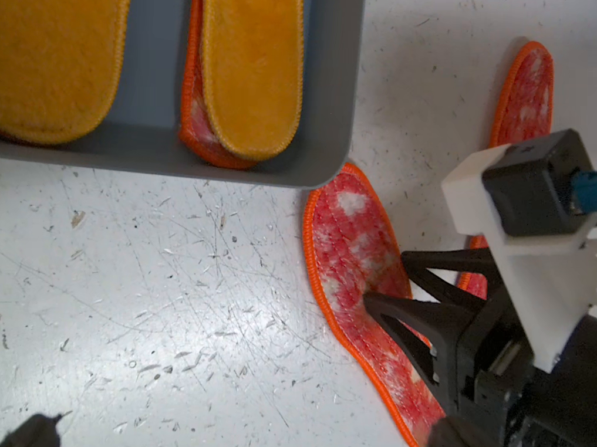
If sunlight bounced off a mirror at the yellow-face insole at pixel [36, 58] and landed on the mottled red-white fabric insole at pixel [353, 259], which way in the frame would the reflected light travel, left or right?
right
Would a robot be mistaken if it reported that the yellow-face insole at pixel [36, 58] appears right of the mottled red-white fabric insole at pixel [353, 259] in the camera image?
yes
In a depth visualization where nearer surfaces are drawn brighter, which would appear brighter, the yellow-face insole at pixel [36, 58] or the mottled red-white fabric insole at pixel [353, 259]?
the yellow-face insole
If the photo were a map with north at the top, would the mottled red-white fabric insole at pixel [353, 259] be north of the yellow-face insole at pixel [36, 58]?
no
